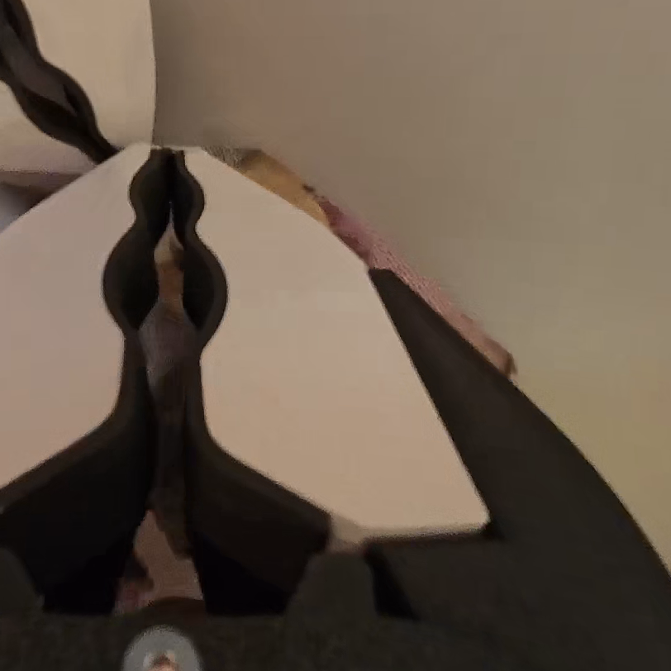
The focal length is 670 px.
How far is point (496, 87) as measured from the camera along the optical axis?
15.2cm

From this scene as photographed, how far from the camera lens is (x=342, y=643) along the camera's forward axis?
0.189 ft

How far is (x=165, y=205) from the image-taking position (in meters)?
0.114

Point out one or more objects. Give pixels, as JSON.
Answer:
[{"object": "paper", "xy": [292, 196]}]

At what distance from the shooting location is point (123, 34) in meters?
0.107

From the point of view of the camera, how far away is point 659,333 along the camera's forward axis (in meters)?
0.158

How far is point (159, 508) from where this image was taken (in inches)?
5.87

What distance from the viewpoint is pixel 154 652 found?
55 millimetres
